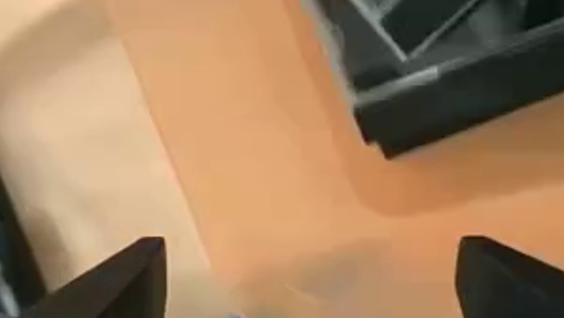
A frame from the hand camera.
What depth does the camera see the point at (x=156, y=65) at? Roughly is fine. Reply in plain English.
=> 259 millimeters.
How much distance separates the camera from the point at (x=108, y=61)? Roughly is fine. Reply in plain English.
=> Roughly 279 millimeters.
how far away is the point at (x=432, y=135) from the camera in this shot
Roughly is fine. Reply in plain English.
=> It's 186 millimeters away.
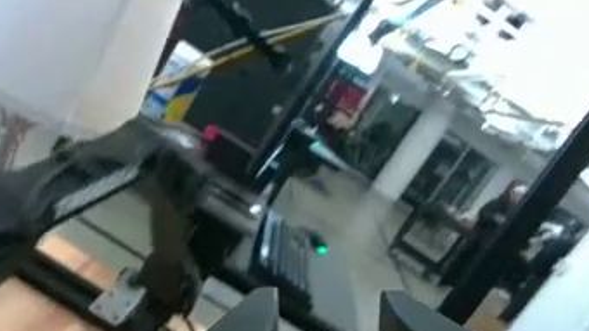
What depth does the camera see the point at (x=23, y=220) at? Roughly is fine. Reply in plain English.
=> 364 millimeters.
How much distance separates the camera from the point at (x=23, y=130)? Roughly is fine. Reply in plain English.
=> Roughly 631 millimeters.
how far away is the point at (x=30, y=250) from the camera in this shot
Roughly is fine. Reply in plain English.
=> It's 370 millimeters away.
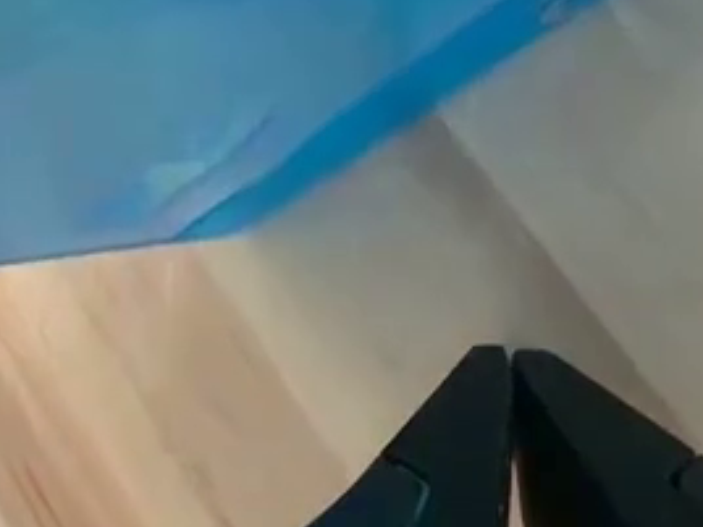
What depth does the camera see the point at (x=607, y=405) at? Roughly is fine. Reply in plain English.
=> 84 millimeters.
How much distance separates the camera from the point at (x=546, y=499)? Roughly is fine. Reply in plain English.
=> Roughly 88 millimeters.
how far away is the point at (x=599, y=512) from the camera in this shot
Roughly is fine. Reply in plain English.
=> It's 71 millimeters away.
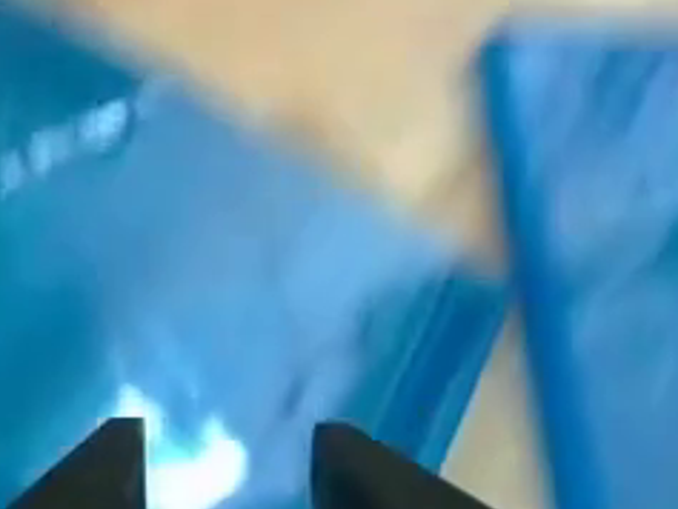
What depth does the camera see the point at (x=153, y=393) at? Roughly is fine. Reply in plain English.
=> 216 millimeters.
How much distance separates the camera from the point at (x=653, y=398)? Roughly is fine. Reply in plain English.
=> Roughly 267 millimeters.
how far away is the point at (x=278, y=67) from the camera in this shot
Roughly is fine. Reply in plain English.
=> It's 259 millimeters away.
